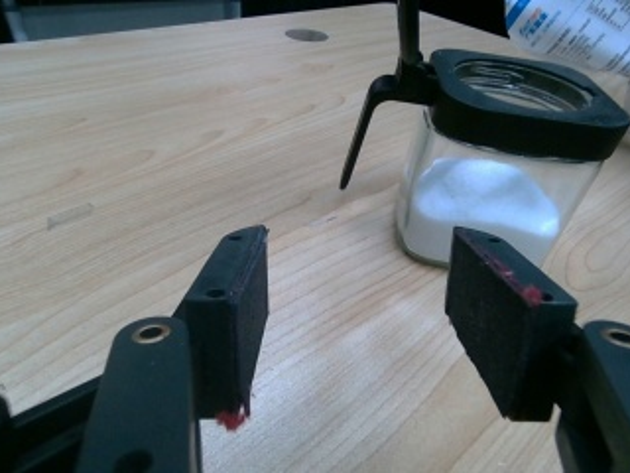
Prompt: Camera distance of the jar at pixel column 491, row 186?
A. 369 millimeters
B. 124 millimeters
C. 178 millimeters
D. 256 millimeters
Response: C.

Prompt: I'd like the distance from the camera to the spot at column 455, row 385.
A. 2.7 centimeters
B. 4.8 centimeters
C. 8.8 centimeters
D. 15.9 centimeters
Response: D.

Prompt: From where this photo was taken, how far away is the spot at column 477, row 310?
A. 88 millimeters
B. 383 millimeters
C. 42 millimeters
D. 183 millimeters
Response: A.

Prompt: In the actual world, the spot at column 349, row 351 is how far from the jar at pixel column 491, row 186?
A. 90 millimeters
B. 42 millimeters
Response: A.

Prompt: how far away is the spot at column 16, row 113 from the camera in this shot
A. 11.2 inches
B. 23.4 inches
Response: A.

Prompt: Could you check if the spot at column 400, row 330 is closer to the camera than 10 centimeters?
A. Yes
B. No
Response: B.

